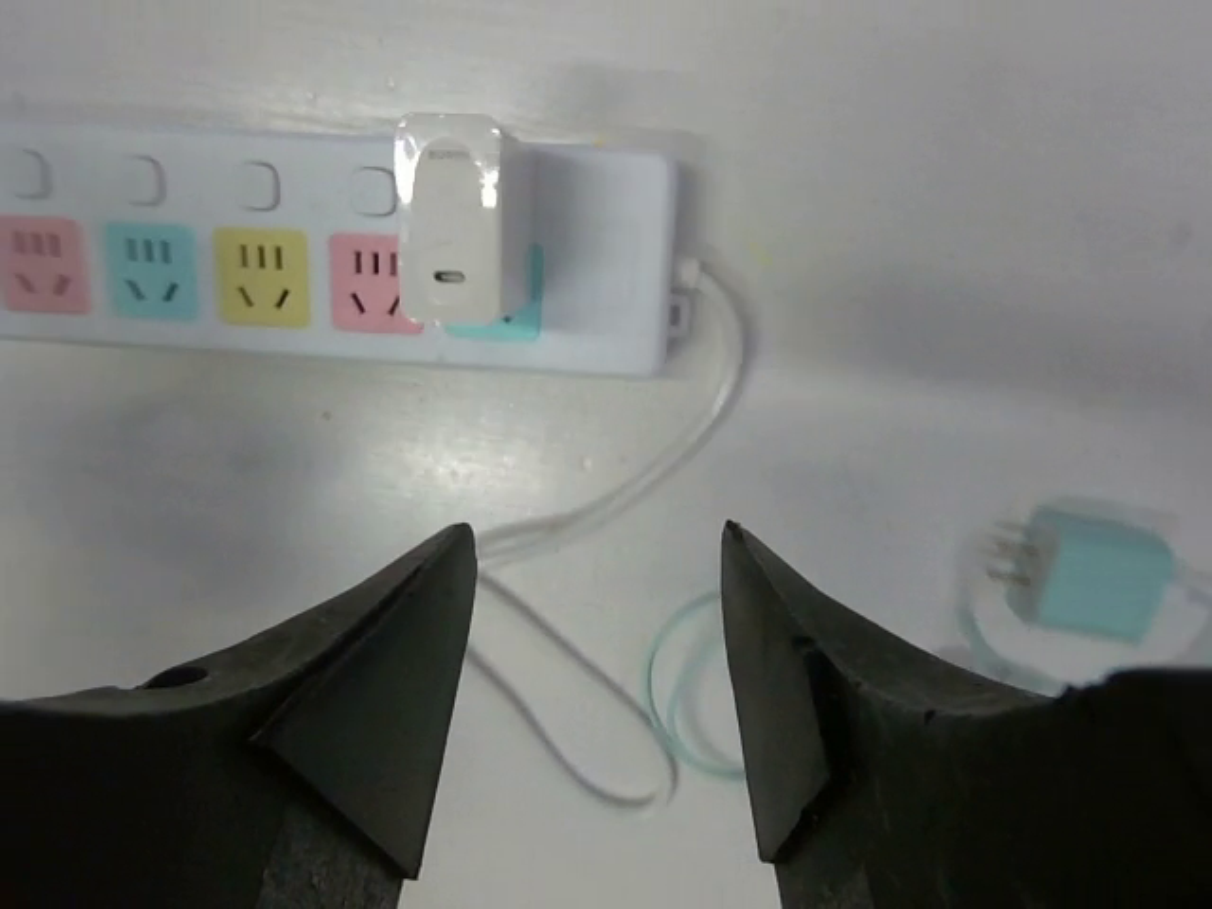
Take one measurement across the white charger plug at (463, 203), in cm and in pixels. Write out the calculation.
Actual size ≈ 5.0 cm
Opposite edges: (463, 116), (463, 324)
Size in the image = 324 - 116 = 208 px
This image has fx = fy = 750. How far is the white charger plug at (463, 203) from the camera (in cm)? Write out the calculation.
Depth = focal length · actual size / size in the image = 750 · 5.0 / 208 = 18.0 cm
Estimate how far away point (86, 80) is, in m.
0.260
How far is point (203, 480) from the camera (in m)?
0.301
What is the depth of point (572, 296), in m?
0.244
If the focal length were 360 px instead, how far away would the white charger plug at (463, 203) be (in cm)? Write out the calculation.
Depth = focal length · actual size / size in the image = 360 · 5.0 / 208 = 8.7 cm
